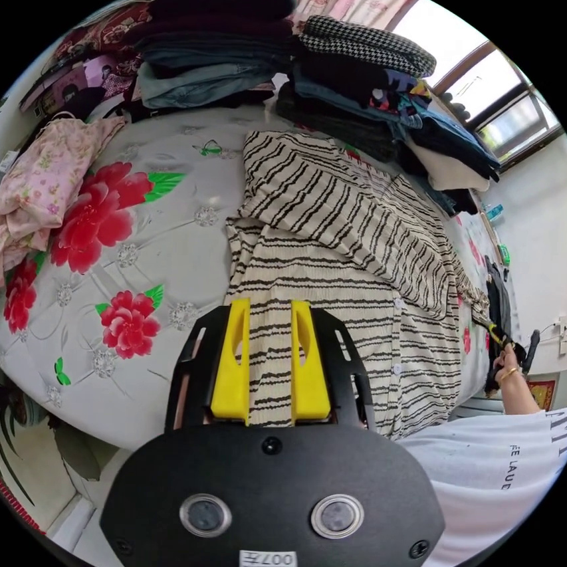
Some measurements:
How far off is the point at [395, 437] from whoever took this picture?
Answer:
217 mm
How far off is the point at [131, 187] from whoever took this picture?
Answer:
201 mm
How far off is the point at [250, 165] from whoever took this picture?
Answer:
253 mm
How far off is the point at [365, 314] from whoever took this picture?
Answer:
256 mm
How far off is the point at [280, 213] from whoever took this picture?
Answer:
238 mm
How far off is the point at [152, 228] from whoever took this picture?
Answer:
199 mm
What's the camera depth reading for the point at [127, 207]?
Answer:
193 mm
